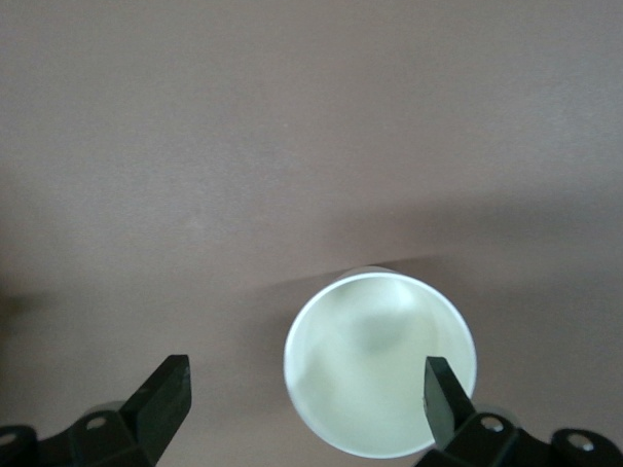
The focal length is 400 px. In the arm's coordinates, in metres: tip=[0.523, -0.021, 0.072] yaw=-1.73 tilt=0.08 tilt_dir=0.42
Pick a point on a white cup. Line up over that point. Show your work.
White cup: pixel (341, 392)
Where the gripper would land: (314, 350)
Offset right in the image ≈ 0.013 m
Offset up in the image ≈ -0.020 m
Image right, in the arm's axes = (cos(yaw), sin(yaw)) = (cos(-1.73), sin(-1.73)) = (-0.159, -0.987)
Image up, in the arm's axes = (-sin(yaw), cos(yaw)) = (0.987, -0.159)
Move = offset right * image right + offset up * image up = 0.013 * (-0.159, -0.987) + (-0.020) * (0.987, -0.159) = (-0.022, -0.010) m
Goal = tip + move = (0.523, -0.021) + (-0.022, -0.010) = (0.501, -0.031) m
Distance to move = sqrt((-0.022)^2 + (-0.010)^2) = 0.024 m
Lined up already (within 0.02 m)? 0.024 >= 0.02, so no
